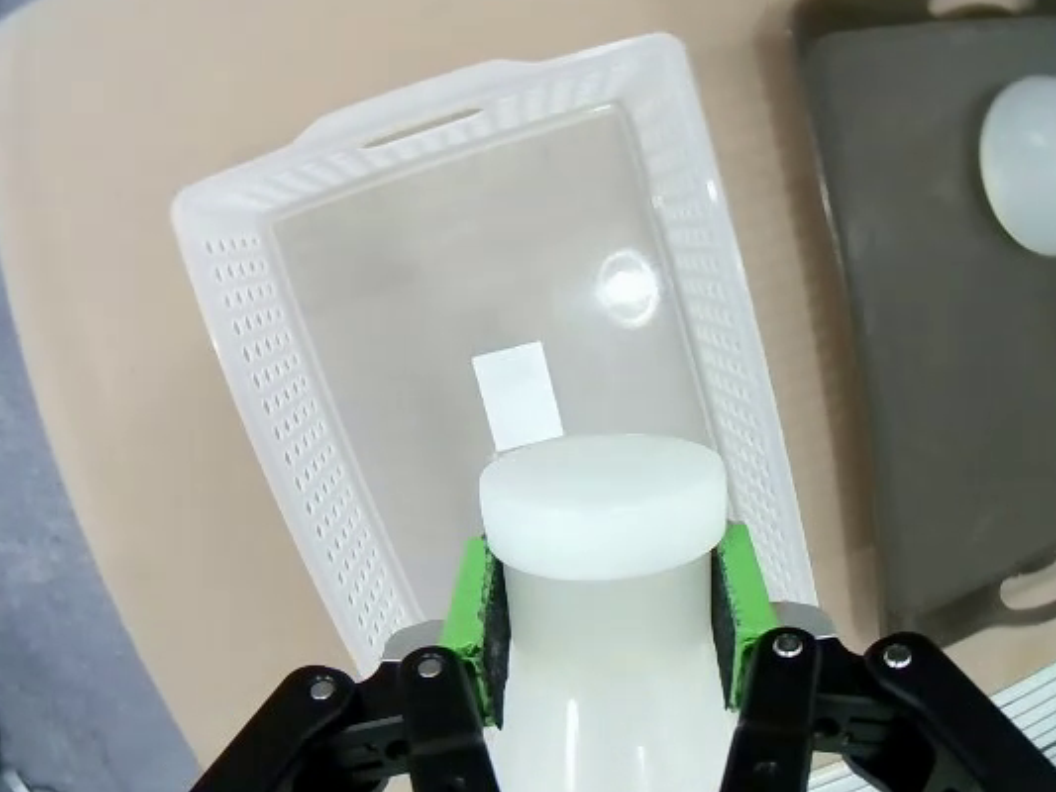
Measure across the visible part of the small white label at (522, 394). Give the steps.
Physical size ≈ 3.4 cm
Edge pixels: (484, 404), (551, 388)
Apparent size = √((551 − 484)² + (404 − 388)²) = 69 px
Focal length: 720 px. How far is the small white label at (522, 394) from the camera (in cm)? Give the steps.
Depth = focal length × physical size ÷ apparent size = 720 × 3.4 ÷ 69 = 35.5 cm
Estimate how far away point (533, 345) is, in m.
0.35
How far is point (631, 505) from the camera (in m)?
0.13
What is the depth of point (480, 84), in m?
0.25
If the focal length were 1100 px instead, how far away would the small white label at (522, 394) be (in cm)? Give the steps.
Depth = focal length × physical size ÷ apparent size = 1100 × 3.4 ÷ 69 = 54.2 cm
